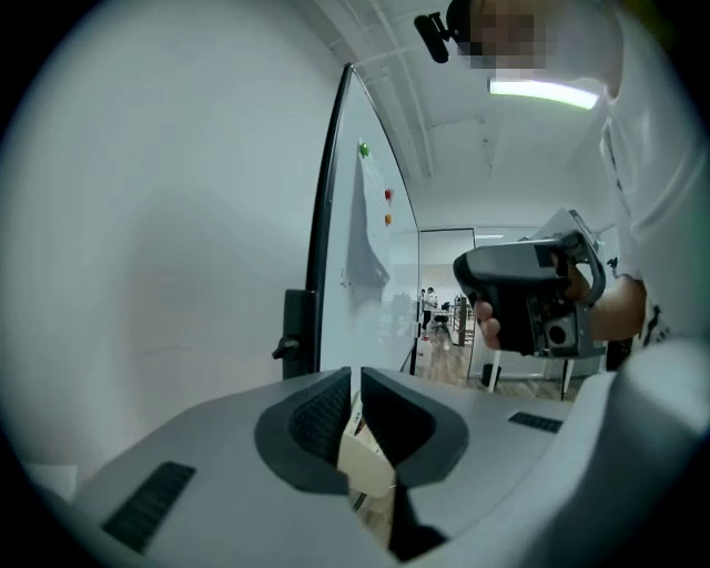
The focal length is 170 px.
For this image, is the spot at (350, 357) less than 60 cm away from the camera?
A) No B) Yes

B)

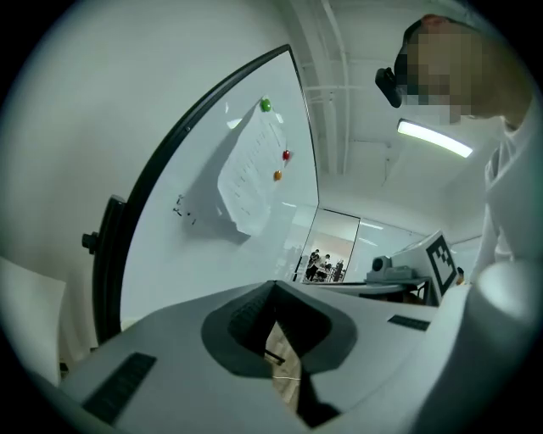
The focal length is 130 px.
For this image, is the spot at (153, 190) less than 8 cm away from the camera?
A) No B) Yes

A)

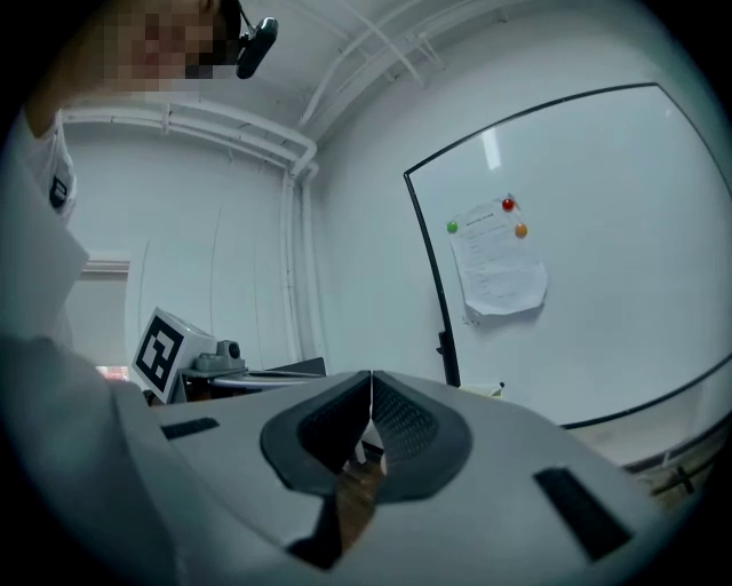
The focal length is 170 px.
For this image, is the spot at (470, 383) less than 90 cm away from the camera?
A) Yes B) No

A)

